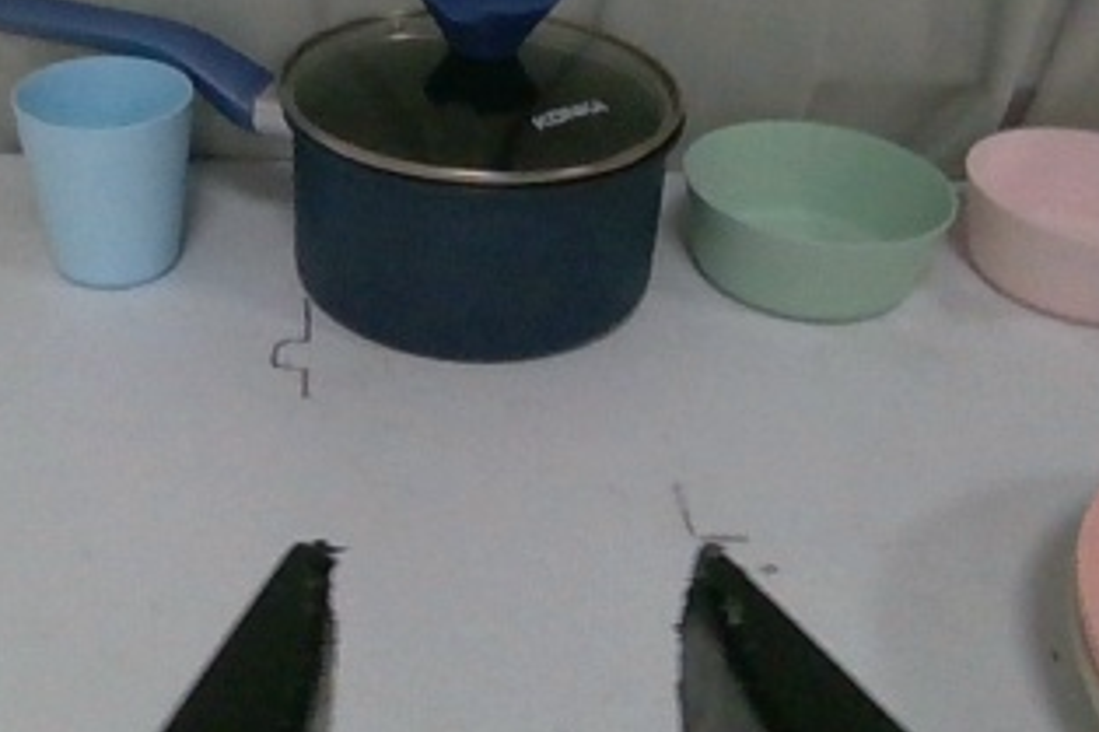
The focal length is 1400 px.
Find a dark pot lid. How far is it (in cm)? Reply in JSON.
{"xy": [379, 92], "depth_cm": 57.5}
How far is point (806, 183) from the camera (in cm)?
67.6
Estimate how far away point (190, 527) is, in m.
0.495
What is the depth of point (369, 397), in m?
0.562
